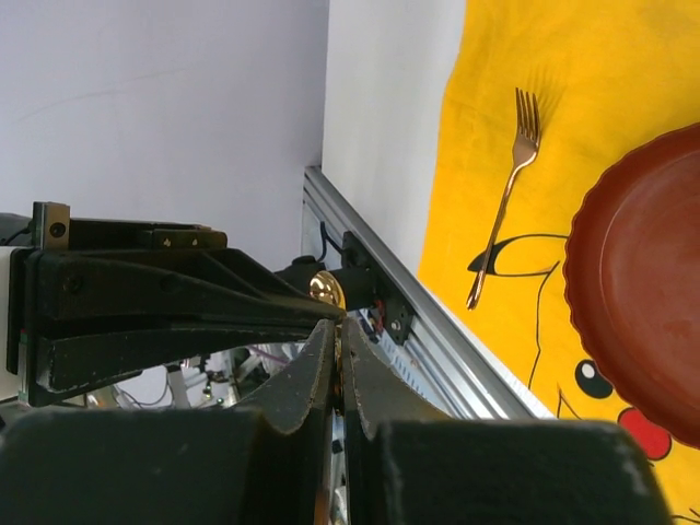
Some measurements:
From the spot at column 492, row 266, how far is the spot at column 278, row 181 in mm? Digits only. 526
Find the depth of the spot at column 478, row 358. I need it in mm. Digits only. 433
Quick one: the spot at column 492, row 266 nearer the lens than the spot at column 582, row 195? no
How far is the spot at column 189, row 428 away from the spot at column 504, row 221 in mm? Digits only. 362
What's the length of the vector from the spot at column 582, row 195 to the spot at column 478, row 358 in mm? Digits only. 204
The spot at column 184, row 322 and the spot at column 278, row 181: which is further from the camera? spot at column 278, row 181
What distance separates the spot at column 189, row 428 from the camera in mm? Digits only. 33
